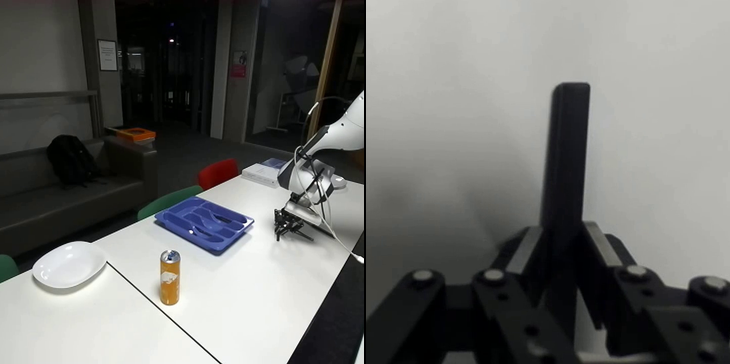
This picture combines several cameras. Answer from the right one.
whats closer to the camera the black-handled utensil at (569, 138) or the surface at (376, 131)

The surface at (376, 131)

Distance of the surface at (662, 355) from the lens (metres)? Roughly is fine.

0.10 m

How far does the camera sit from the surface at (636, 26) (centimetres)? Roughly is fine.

17 cm

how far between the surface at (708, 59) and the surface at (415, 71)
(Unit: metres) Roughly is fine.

0.11 m

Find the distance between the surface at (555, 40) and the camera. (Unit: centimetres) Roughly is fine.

16 cm

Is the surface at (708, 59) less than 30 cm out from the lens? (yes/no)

Yes

